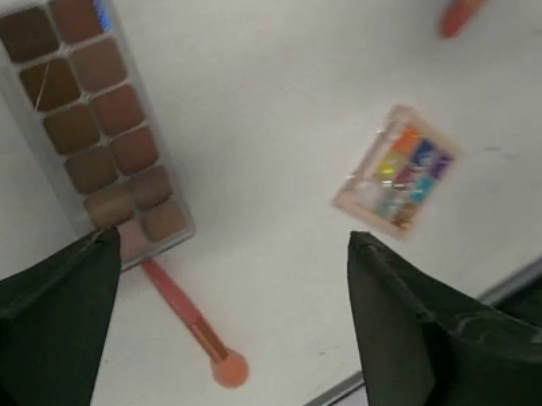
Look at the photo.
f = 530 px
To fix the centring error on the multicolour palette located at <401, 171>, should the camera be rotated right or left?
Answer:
Right.
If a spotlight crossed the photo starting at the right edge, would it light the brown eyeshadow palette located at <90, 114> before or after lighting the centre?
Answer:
After.
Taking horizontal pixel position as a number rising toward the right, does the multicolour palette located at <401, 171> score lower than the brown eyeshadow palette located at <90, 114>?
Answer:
No.
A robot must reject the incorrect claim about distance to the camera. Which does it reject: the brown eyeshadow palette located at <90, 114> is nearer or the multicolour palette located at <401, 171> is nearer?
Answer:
The multicolour palette is nearer.
